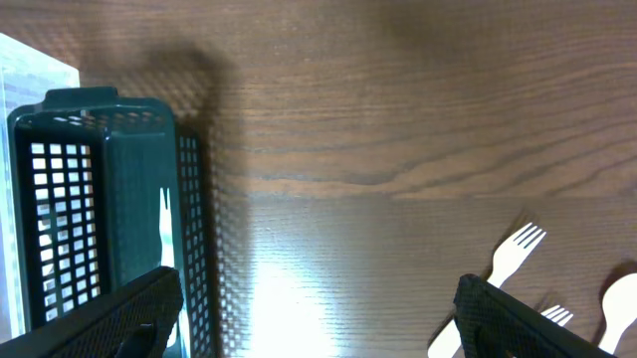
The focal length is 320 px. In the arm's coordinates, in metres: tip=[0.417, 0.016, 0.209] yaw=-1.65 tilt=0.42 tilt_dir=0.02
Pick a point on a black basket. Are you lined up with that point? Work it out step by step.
Black basket: at (105, 153)
Where the gripper would land: (326, 211)
Offset right in the picture ≈ -0.220 m
Offset up in the picture ≈ 0.055 m
Picture right, in the arm's axes = (cos(yaw), sin(yaw)) = (cos(-1.65), sin(-1.65)) = (-0.079, -0.997)
Picture up, in the arm's axes = (-sin(yaw), cos(yaw)) = (0.997, -0.079)
Move = offset right · picture right + offset up · picture up = -0.220 · (-0.079, -0.997) + 0.055 · (0.997, -0.079) = (0.072, 0.215) m
New position = tip + move = (0.417, 0.016) + (0.072, 0.215) = (0.489, 0.231) m
Distance to move = √(0.072² + 0.215²) = 0.227 m
Lined up (within 0.02 m)? 0.227 ≥ 0.02, so no
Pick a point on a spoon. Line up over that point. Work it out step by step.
Spoon: at (620, 296)
Where the gripper would land: (326, 211)
Offset right in the picture ≈ 0.273 m
Offset up in the picture ≈ -0.075 m
Picture right, in the arm's axes = (cos(yaw), sin(yaw)) = (cos(-1.65), sin(-1.65)) = (-0.079, -0.997)
Picture up, in the arm's axes = (-sin(yaw), cos(yaw)) = (0.997, -0.079)
Move = offset right · picture right + offset up · picture up = 0.273 · (-0.079, -0.997) + (-0.075) · (0.997, -0.079) = (-0.096, -0.266) m
New position = tip + move = (0.417, 0.016) + (-0.096, -0.266) = (0.321, -0.250) m
Distance to move = √((-0.096)² + (-0.266)²) = 0.283 m
Lined up to begin with (within 0.02 m)? 0.283 ≥ 0.02, so no
